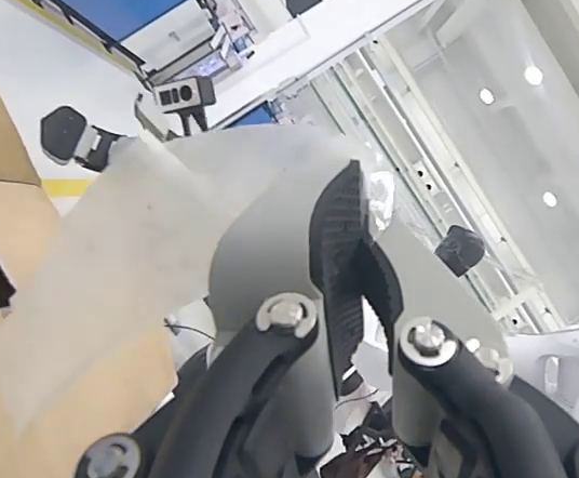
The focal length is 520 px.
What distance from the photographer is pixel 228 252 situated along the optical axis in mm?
106

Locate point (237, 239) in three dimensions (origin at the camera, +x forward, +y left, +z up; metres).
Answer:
(0.107, 0.010, 0.000)

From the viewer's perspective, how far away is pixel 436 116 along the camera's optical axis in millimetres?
6602

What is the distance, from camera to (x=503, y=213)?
256.65 inches

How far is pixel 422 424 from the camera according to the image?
86 millimetres

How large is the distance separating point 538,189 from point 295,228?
22.193ft

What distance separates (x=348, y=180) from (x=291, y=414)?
0.168 ft

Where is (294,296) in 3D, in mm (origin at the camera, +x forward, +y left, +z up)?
(92, -1, -10)

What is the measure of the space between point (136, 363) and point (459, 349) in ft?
1.429

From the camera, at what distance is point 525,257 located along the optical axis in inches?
254.42

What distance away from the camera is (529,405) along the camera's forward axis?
7.7 centimetres

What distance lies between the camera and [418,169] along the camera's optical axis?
676.4 cm

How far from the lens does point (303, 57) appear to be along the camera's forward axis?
495.8 centimetres

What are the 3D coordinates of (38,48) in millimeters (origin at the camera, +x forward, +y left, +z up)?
(3147, 1489, 1132)

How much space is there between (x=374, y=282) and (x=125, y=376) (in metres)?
0.388

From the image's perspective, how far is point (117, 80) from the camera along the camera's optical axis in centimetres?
436.4
